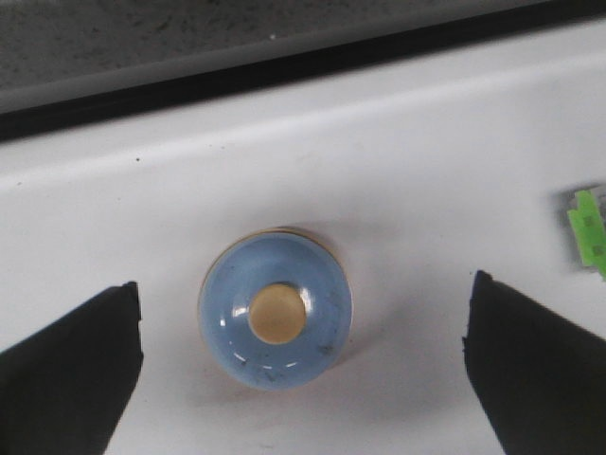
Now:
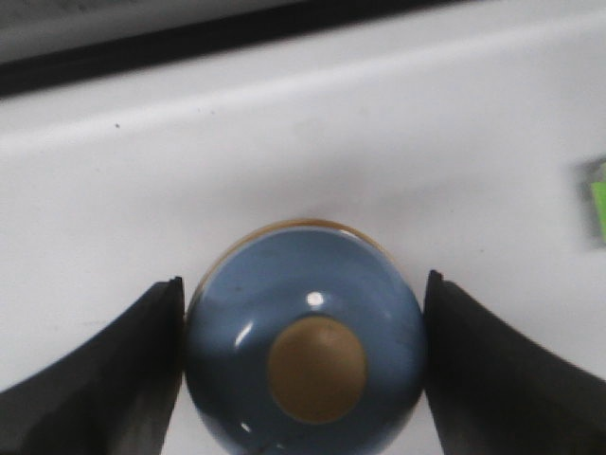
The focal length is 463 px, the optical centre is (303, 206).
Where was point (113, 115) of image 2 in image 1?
[132, 150]
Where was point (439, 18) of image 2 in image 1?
[425, 64]
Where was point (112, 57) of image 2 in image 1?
[134, 99]
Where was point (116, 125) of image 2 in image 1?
[137, 159]
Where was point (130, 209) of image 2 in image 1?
[146, 235]
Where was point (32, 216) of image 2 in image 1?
[59, 241]
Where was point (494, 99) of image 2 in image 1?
[477, 134]
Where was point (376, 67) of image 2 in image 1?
[369, 107]
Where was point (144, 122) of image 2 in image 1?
[161, 157]
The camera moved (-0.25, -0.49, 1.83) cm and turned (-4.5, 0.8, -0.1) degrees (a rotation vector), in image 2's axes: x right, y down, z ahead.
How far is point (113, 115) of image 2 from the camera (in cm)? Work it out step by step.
Match in image 1: (132, 150)
Lens distortion: small
With the camera's turn undone = (132, 150) rotated by (4.5, -0.8, 0.1) degrees = (122, 112)
Disparity in x = 122 - 113 = 9 px, too small to triangulate
Estimated depth ~ 18.7 cm
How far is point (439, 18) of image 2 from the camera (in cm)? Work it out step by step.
Match in image 1: (425, 64)
Lens distortion: small
With the camera's turn undone = (425, 64) rotated by (4.5, -0.8, 0.1) degrees = (422, 24)
Disparity in x = 422 - 439 = -17 px
Pixels from centre = 422 - 303 = 119 px
Depth = (focal length * move right - pixels from centre * move ahead) / disparity = (463 * (-0.25) - 119 * 1.83) / (-17) = (-115.75 - 217.77) / (-17) = -333.52 / (-17) = 19.6 cm
